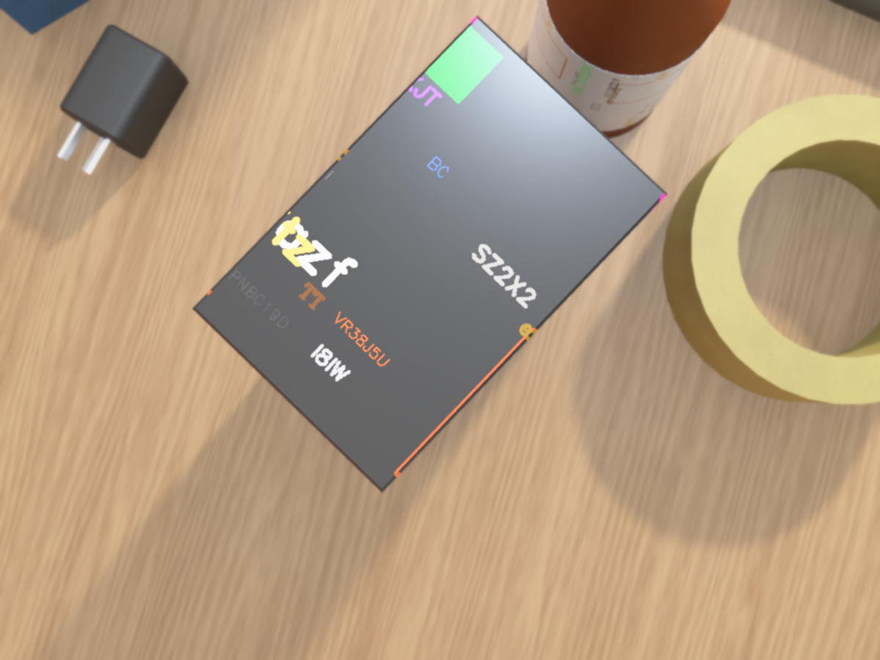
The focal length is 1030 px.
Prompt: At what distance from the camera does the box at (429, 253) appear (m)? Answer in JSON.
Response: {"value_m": 0.245}

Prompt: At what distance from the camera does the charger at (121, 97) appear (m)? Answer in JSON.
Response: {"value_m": 0.376}

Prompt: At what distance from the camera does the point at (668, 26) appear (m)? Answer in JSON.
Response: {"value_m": 0.298}

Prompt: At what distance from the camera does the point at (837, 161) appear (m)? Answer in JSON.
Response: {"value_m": 0.390}

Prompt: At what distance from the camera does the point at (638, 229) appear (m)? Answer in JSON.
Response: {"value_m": 0.407}

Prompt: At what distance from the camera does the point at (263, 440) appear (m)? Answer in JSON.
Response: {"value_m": 0.403}

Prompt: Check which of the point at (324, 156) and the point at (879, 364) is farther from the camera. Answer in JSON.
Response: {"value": "point at (324, 156)"}

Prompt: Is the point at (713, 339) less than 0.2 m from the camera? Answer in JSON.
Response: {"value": false}

